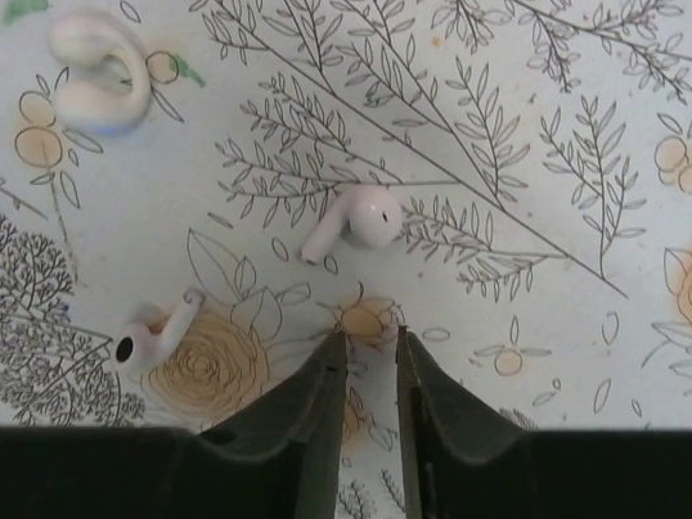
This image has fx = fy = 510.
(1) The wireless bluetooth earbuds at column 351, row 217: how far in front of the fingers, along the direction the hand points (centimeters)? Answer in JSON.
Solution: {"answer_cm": 2.5}
